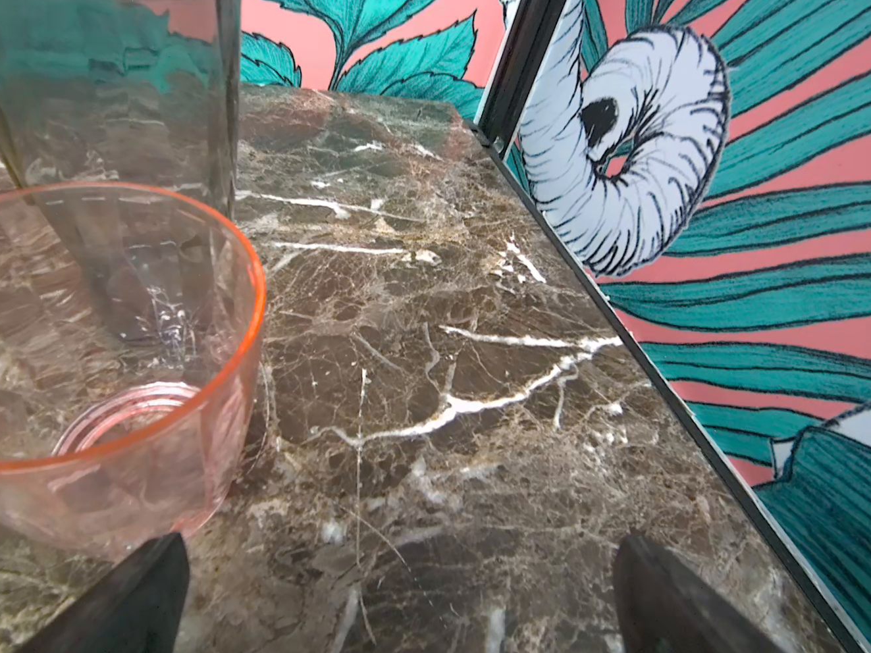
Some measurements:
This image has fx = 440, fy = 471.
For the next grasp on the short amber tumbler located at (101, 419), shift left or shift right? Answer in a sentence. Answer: The short amber tumbler located at (101, 419) is positioned to the gripper's left.
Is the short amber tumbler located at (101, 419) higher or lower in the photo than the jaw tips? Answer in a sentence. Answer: The short amber tumbler located at (101, 419) is higher in the photo.
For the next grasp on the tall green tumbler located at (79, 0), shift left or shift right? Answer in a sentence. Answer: The tall green tumbler located at (79, 0) is positioned to the gripper's left.
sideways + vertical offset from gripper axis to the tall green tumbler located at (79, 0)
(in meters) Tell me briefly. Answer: Go 0.072 m to the left and 0.101 m up.
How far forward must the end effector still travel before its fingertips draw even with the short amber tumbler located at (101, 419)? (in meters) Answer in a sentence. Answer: Ignoring sideways offset, the short amber tumbler located at (101, 419) is ahead of the fingertips along the tool axis by 0.076 m.
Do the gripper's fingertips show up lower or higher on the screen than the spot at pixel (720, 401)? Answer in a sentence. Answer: In the shot, the gripper's fingertips appear lower than the spot at pixel (720, 401).
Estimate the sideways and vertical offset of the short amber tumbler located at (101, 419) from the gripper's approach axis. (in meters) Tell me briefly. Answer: Shift 0.113 m to the left and 0.027 m down.
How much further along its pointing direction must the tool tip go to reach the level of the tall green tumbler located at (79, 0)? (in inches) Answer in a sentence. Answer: To be level with the tall green tumbler located at (79, 0), the gripper must still advance 2.4 in.
